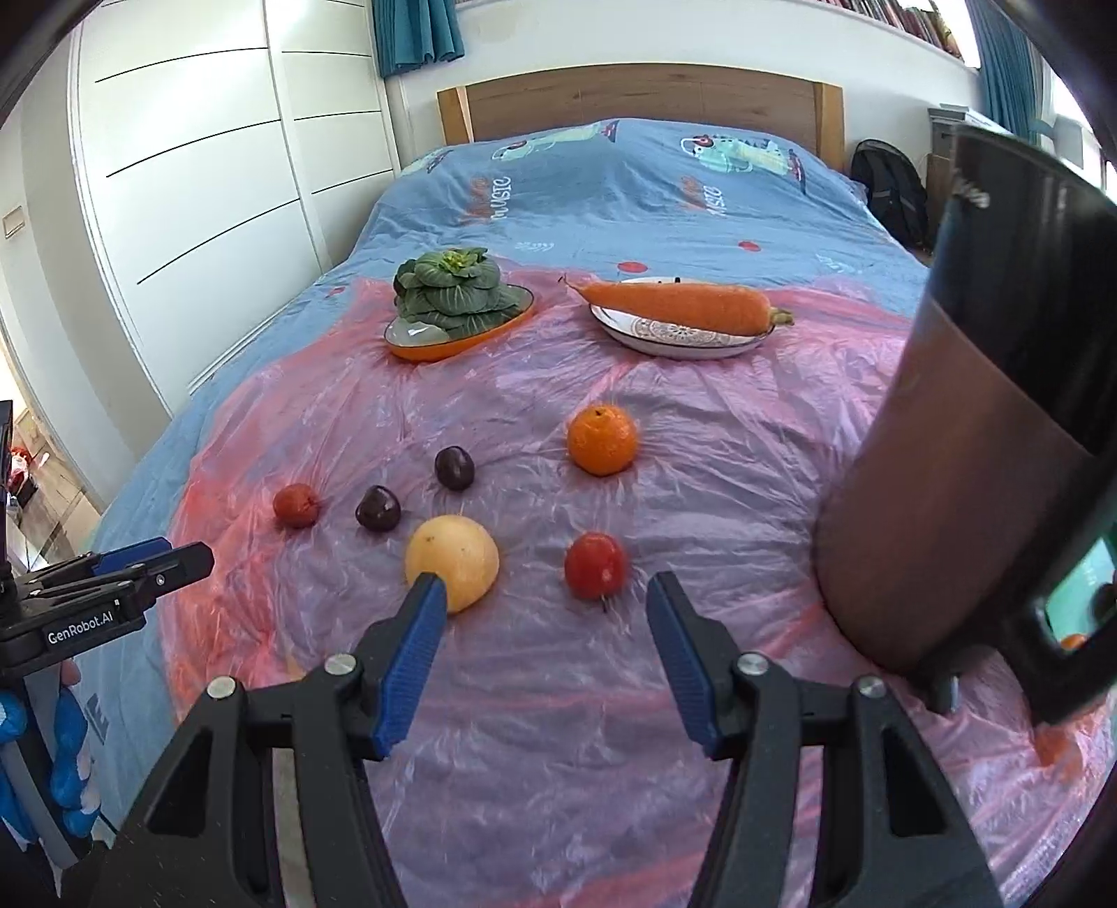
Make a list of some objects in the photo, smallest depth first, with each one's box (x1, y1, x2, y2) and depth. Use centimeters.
1. red cherry tomato: [564, 532, 628, 600], 20.1 cm
2. yellow round fruit: [404, 515, 499, 613], 20.8 cm
3. dark purple fruit: [355, 485, 401, 532], 25.4 cm
4. red cherry tomato: [273, 483, 320, 529], 26.0 cm
5. dark purple fruit: [435, 446, 475, 492], 26.9 cm
6. orange carrot: [576, 281, 794, 336], 34.7 cm
7. white patterned plate: [590, 277, 771, 360], 36.4 cm
8. orange plate: [385, 294, 534, 363], 39.5 cm
9. green leafy vegetable: [394, 248, 531, 339], 40.3 cm

